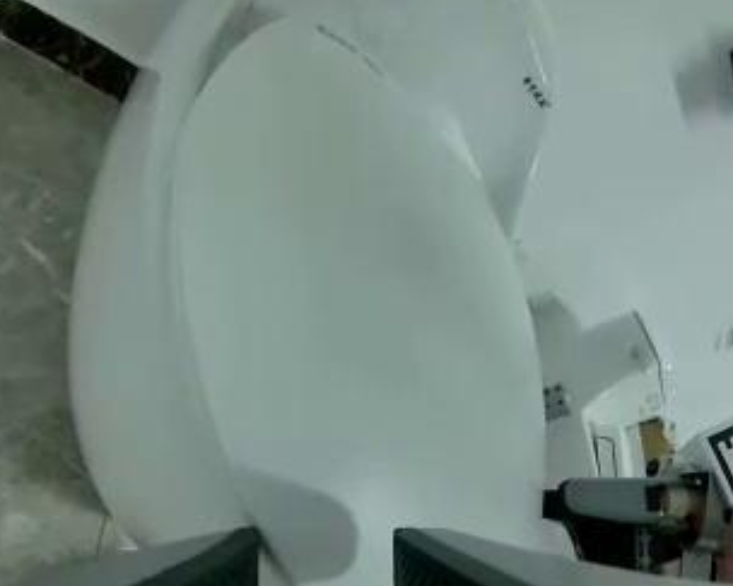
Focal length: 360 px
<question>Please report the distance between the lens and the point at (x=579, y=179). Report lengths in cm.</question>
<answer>78.6 centimetres, roughly.</answer>
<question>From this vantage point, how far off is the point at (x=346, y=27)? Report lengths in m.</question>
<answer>That's 0.296 metres.</answer>
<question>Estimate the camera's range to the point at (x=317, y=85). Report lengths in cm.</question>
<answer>That's 21.5 centimetres.</answer>
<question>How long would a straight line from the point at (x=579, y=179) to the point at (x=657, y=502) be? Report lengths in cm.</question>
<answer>Somewhere around 75.9 centimetres.</answer>
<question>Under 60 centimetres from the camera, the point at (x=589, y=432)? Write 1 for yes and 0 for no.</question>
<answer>0</answer>
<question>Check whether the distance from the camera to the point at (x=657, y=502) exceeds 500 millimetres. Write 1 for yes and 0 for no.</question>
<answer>0</answer>
